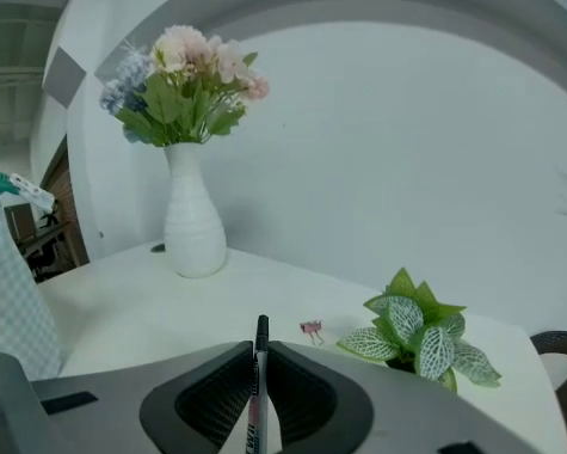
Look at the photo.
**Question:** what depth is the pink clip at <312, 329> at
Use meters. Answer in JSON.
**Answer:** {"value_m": 0.168}

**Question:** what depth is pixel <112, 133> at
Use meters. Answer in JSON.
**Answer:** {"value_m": 0.545}

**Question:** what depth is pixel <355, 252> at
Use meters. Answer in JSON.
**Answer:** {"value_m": 0.444}

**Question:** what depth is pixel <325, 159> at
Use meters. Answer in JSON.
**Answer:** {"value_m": 0.416}

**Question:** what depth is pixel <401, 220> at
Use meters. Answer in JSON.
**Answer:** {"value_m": 0.394}

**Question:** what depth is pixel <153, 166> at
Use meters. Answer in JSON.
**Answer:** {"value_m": 0.586}

